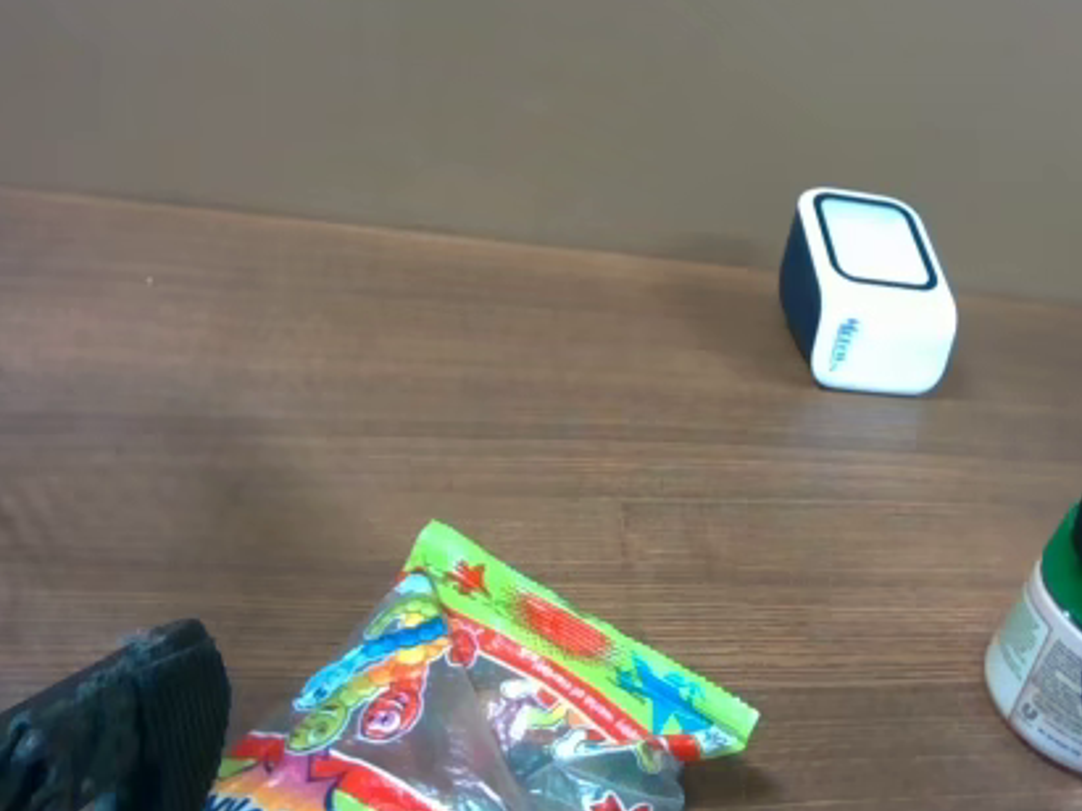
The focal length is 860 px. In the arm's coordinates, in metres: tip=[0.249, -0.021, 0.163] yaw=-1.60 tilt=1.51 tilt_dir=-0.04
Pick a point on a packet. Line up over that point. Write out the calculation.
Packet: at (496, 720)
Going straight down, the gripper lands: below the image
Gap right in the image ~ -0.022 m
Gap up in the image ~ 0.107 m
Image right, in the arm's axes = (cos(yaw), sin(yaw)) = (cos(-1.60), sin(-1.60)) = (-0.029, -1.000)
Image up, in the arm's axes = (-sin(yaw), cos(yaw)) = (1.000, -0.029)
Move = gap right * image right + gap up * image up = -0.022 * (-0.029, -1.000) + 0.107 * (1.000, -0.029) = (0.108, 0.019) m
Goal = tip + move = (0.249, -0.021) + (0.108, 0.019) = (0.357, -0.002) m
Length of the move = sqrt(0.108**2 + 0.019**2) = 0.110 m
Lined up already (within 0.02 m)? 0.110 >= 0.02, so no
